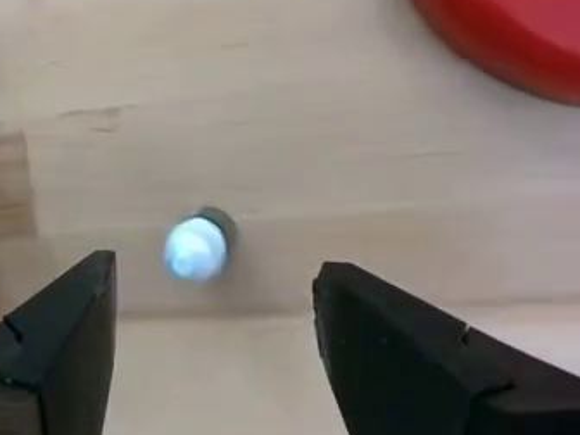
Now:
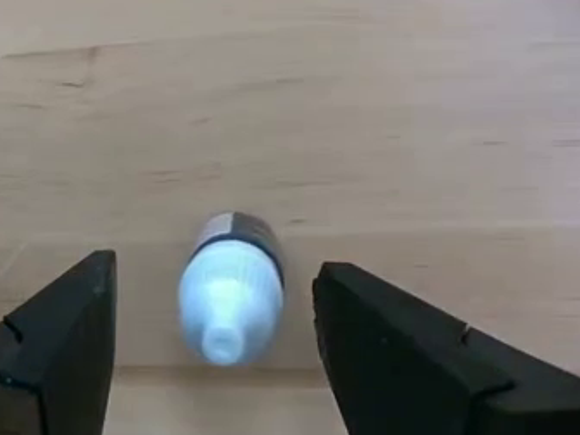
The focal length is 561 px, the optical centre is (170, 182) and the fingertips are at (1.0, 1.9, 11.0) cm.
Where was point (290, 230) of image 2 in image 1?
[243, 216]
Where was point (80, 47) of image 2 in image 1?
[108, 107]
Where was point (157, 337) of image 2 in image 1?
[159, 288]
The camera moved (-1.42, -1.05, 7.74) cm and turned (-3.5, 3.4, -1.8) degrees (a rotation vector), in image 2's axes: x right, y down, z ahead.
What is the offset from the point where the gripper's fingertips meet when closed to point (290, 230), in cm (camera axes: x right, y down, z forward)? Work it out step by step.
In image 1: (243, 216)
Lens distortion: small
With the camera's turn undone = (243, 216) rotated by (3.5, -3.4, 1.8) degrees = (209, 183)
Shift in x = 209 - 290 = -81 px
Pixels from centre = 209 - 170 = 39 px
Depth = (focal length × move right - pixels from centre × move ahead) / shift = (561 × (-1.42) - 39 × 7.74) / (-81) = (-796.62 - 301.86) / (-81) = -1098.48 / (-81) = 13.6 cm
Right of the camera = (x - centre x) × depth / focal length = (290 - 170) × 13.6 / 561 = 2.9 cm
Down from the camera = (y - centre y) × depth / focal length = (230 - 182) × 13.6 / 561 = 1.2 cm
From the fingertips = (right, down, depth) - fingertips = (2.9, 1.2, 13.6) - (1.0, 1.9, 11.0) = (1.9, -0.7, 2.6) cm
Between the fingers? no
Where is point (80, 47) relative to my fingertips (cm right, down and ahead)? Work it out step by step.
In image 1: (108, 107)
Lens distortion: small, but the parallax is too slight for a reliable depth
Depth by eye ≈ 13.4 cm
Right of the camera = (x - centre x) × depth / focal length = (80 - 170) × 13.4 / 561 = -2.1 cm
Down from the camera = (y - centre y) × depth / focal length = (47 - 182) × 13.4 / 561 = -3.2 cm
From the fingertips = (right, down, depth) - fingertips = (-2.1, -3.2, 13.4) - (1.0, 1.9, 11.0) = (-3.1, -5.1, 2.4) cm
Between the fingers? no
